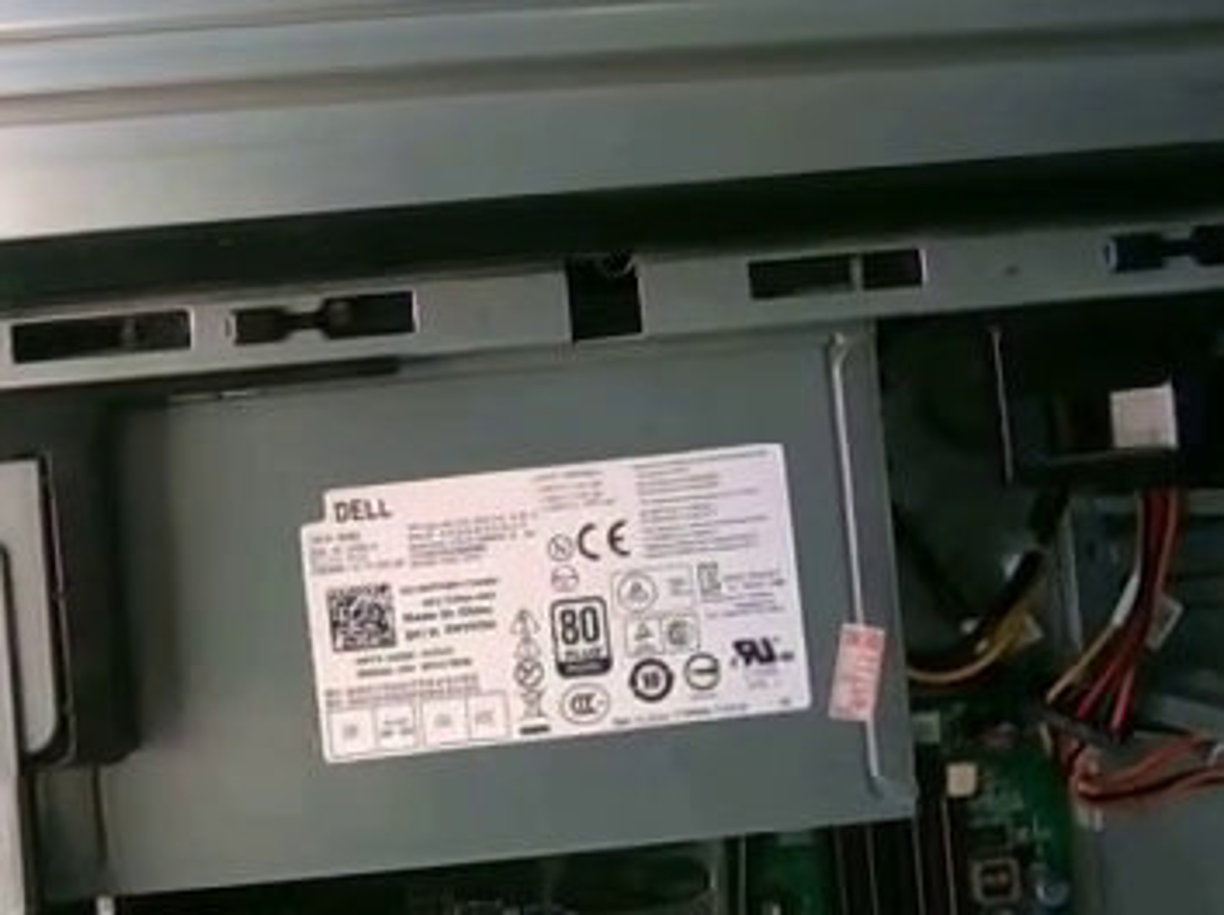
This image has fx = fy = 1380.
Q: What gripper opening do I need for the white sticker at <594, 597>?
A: 4.3 centimeters
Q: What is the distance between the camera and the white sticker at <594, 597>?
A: 21.8 centimeters
